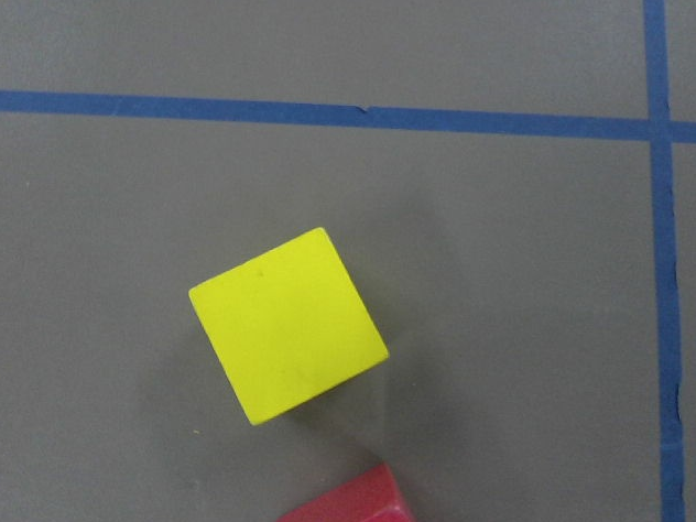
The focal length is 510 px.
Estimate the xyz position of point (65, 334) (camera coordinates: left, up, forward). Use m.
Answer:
(0.118, -0.031, 0.213)

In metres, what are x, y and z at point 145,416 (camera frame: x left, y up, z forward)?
(0.083, -0.064, 0.209)

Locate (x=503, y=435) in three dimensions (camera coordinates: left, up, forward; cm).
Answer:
(-6.4, -7.2, 21.1)

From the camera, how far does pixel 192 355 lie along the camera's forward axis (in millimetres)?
213

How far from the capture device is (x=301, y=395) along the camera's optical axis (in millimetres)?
161

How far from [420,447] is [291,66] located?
0.571 feet

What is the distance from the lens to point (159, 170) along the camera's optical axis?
22.2 cm

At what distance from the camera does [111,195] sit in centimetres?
22.1

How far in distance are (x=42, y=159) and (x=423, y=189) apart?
0.167 m

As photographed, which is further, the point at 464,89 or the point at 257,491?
the point at 464,89

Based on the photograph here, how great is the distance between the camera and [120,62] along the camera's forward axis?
229 mm

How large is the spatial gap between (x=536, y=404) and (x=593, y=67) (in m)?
0.153

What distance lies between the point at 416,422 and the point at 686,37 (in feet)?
0.702

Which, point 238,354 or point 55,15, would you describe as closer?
point 238,354

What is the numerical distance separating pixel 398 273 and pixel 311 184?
5.4 cm

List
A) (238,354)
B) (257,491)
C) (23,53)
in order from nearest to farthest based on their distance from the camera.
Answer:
1. (238,354)
2. (257,491)
3. (23,53)

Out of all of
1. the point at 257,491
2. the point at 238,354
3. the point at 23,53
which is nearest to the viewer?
the point at 238,354

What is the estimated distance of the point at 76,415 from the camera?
20.9 centimetres

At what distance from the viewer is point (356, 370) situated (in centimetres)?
16.3

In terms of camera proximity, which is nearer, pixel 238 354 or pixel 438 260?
pixel 238 354

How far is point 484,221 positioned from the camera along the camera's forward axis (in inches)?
8.76

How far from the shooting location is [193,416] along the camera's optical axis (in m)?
0.210

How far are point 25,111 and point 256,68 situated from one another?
10.3cm
